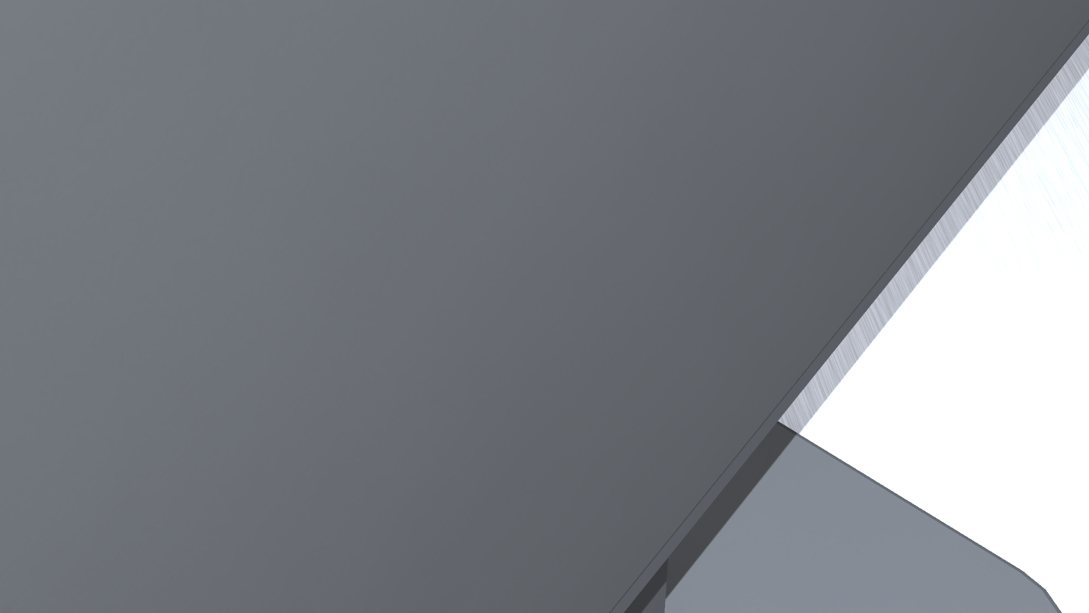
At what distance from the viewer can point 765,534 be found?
1.665 feet

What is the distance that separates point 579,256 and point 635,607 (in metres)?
0.191

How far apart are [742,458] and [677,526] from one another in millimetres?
28

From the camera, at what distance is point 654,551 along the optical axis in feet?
1.262

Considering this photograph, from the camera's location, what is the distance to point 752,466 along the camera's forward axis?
520 mm

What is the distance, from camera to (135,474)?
192 millimetres

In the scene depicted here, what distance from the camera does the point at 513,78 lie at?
0.218 meters

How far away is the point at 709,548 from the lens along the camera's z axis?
1.657 feet

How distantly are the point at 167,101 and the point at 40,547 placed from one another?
5.1 cm

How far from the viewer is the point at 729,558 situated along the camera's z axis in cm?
50.3

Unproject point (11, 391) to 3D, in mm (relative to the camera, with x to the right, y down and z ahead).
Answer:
(-49, 8, 166)

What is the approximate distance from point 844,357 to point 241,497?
36.2 cm

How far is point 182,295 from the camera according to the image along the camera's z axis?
0.182m

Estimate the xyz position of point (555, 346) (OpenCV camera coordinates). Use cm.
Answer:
(0.2, 0.6, 27.5)

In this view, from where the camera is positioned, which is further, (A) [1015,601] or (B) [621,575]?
(A) [1015,601]

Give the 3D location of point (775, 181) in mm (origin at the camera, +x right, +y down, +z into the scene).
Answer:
(42, -23, 323)

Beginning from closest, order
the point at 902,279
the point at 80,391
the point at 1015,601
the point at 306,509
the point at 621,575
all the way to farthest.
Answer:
the point at 80,391
the point at 306,509
the point at 621,575
the point at 1015,601
the point at 902,279

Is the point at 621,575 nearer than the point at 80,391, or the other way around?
the point at 80,391

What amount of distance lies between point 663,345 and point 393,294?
0.105 meters

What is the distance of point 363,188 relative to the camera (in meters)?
0.201

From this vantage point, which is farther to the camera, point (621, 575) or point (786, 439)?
point (786, 439)

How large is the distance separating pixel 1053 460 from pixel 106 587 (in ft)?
1.269

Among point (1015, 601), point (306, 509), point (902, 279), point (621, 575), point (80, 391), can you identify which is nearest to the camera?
point (80, 391)
